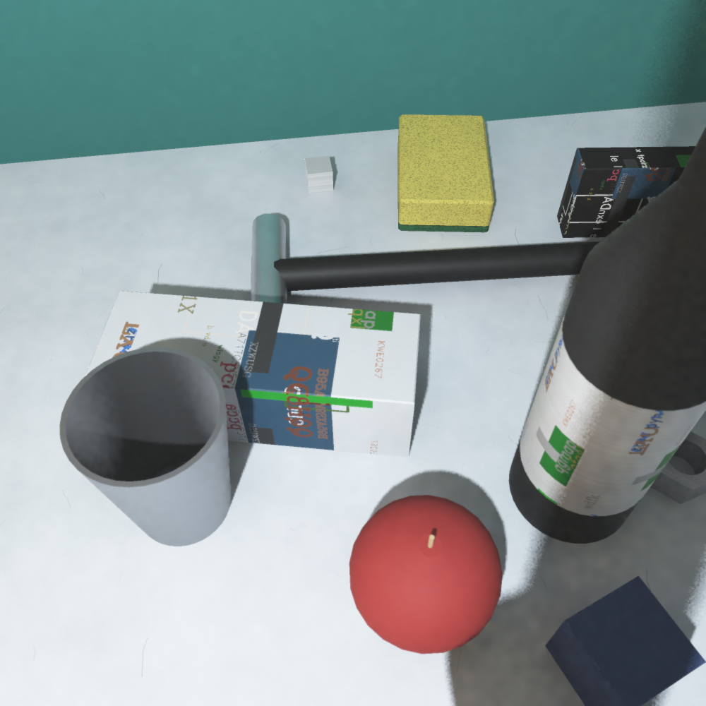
the point at (199, 433) to the box at pixel (286, 366) straight line:
6.7 centimeters
measured depth of the block at pixel (319, 174):
60.5 centimeters
the box at pixel (286, 366) distance from viewpoint:
43.0 centimeters
true distance the point at (212, 238) to the sponge at pixel (443, 174):
19.7 centimeters
the sponge at pixel (443, 174) observed depth:
58.4 centimeters
